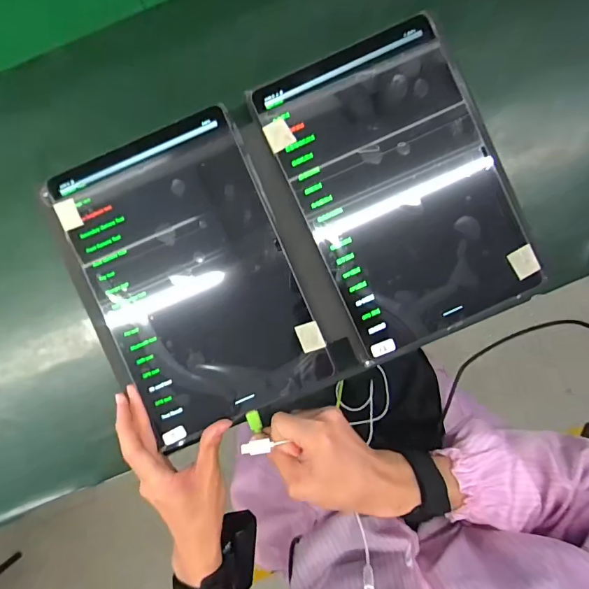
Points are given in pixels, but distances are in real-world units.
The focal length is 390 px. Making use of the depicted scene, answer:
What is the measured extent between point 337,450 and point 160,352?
170mm

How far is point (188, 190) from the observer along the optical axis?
33.9 cm

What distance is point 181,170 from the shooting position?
339mm

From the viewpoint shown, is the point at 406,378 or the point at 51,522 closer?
the point at 406,378

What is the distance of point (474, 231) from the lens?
13.42 inches

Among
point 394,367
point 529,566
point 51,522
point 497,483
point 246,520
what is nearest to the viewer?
point 529,566

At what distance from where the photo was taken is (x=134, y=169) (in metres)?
0.342

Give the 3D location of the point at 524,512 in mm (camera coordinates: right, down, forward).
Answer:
(196, 186, 337)

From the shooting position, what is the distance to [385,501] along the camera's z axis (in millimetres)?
318

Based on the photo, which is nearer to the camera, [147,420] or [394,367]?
[147,420]

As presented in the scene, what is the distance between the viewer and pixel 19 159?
0.372 meters

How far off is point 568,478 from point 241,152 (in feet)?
1.288

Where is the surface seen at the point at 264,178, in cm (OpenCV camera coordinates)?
(-2.6, -10.1, 34.5)

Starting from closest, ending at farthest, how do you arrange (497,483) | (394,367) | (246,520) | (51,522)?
1. (497,483)
2. (246,520)
3. (394,367)
4. (51,522)

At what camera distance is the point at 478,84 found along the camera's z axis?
0.578 meters

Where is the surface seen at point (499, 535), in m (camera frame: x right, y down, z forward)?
(0.171, 0.201, 0.330)

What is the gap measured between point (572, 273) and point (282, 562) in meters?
0.453

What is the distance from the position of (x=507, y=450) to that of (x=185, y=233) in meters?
0.344

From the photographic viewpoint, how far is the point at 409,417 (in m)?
0.510

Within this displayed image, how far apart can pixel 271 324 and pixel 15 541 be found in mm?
1500

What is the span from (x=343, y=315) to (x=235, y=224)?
0.123 m

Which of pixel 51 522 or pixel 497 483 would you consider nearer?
pixel 497 483

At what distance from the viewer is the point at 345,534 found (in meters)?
0.391
